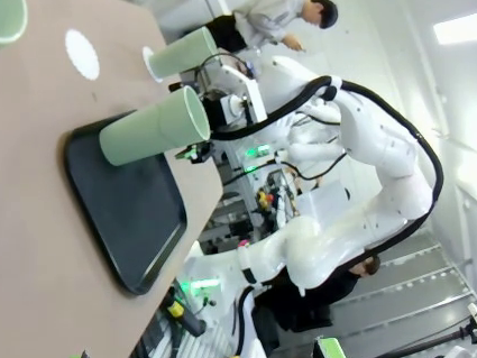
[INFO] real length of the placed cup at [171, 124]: 0.169 m
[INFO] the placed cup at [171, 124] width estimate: 0.071 m
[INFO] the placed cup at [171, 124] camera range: 0.569 m
